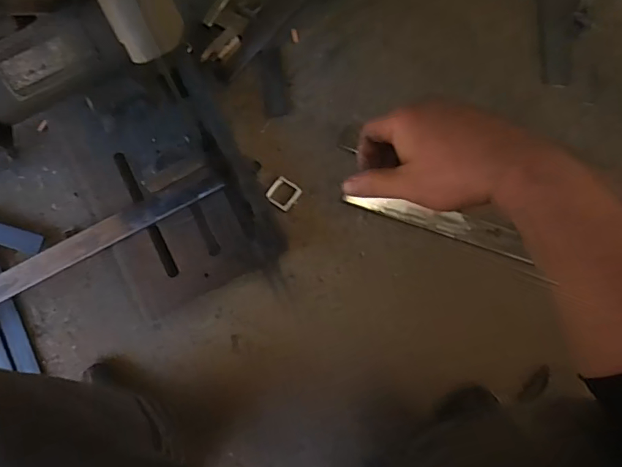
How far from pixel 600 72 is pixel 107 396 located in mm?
1059

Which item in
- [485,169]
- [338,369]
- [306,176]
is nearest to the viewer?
[485,169]

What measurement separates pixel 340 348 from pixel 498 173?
0.587 m

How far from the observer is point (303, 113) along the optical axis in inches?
38.37

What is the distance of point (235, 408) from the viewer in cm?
87.4

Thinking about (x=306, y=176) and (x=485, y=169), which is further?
(x=306, y=176)

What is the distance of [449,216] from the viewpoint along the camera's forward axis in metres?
0.924

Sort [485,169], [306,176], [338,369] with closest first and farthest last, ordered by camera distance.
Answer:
1. [485,169]
2. [338,369]
3. [306,176]

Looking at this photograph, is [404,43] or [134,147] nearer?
[134,147]

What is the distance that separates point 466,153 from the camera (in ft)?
1.138

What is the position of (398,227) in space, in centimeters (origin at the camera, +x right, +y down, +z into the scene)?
(16.3, -1.1, 93.2)

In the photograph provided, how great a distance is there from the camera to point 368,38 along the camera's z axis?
101.8 cm

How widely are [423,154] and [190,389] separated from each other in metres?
0.690

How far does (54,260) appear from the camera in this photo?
84.8cm

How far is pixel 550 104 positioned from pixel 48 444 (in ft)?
3.090

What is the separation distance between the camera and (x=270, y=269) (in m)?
0.888

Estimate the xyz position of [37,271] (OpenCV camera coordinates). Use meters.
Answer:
(-0.491, 0.067, 0.841)

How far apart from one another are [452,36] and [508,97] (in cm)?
16.7

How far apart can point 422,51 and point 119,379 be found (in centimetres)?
85.6

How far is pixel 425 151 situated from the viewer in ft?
1.193

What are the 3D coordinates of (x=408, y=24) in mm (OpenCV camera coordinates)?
(196, -427, 1007)

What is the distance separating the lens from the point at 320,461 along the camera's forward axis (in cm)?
83.1

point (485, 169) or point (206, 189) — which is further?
point (206, 189)
